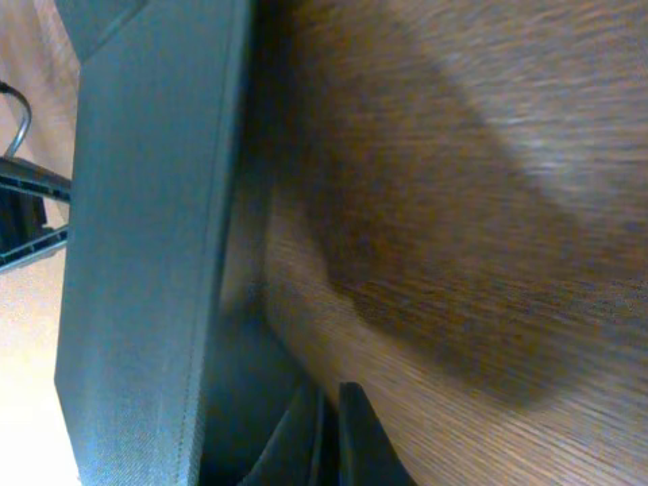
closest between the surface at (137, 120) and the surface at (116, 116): the surface at (137, 120)
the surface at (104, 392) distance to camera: 15.1 centimeters
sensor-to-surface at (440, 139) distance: 7.4 centimeters
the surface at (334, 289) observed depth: 12.3 centimeters
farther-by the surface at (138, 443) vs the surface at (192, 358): 2.5 centimeters
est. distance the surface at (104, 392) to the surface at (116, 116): 10.0 centimeters
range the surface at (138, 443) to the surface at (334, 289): 6.5 centimeters
